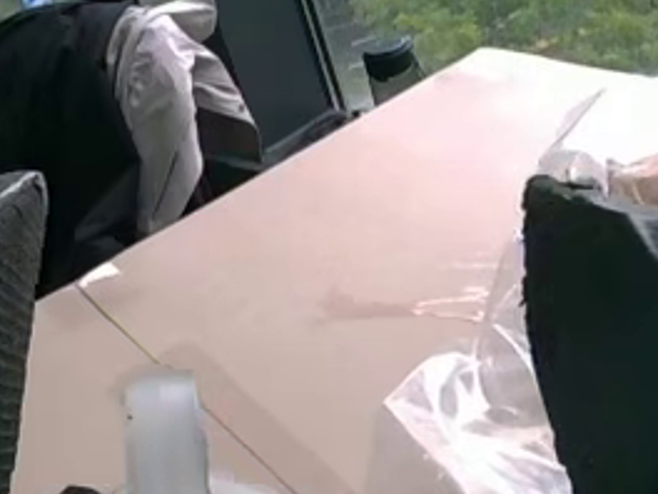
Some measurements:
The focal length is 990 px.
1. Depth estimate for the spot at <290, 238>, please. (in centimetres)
Around 63 cm.
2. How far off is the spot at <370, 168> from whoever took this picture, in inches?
That's 27 in.
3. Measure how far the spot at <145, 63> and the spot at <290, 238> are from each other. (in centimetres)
I'd say 42 cm.
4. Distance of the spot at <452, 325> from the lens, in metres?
Maybe 0.50 m.
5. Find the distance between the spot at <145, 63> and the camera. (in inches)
38 in.
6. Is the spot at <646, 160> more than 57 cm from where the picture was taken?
No
